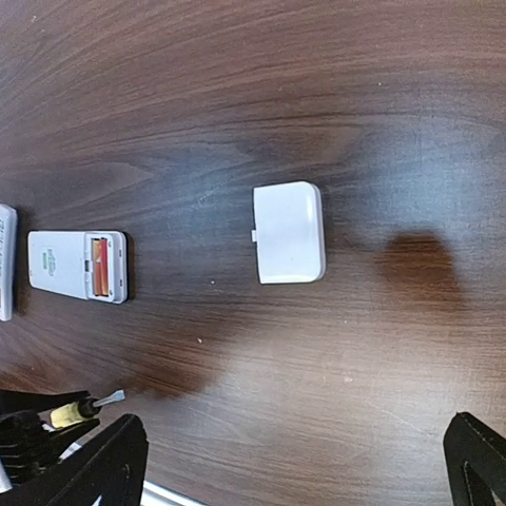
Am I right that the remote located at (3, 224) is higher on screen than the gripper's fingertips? yes
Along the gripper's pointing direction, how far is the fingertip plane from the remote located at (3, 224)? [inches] 8.8 in
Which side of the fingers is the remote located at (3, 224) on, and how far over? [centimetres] 31.4 cm left
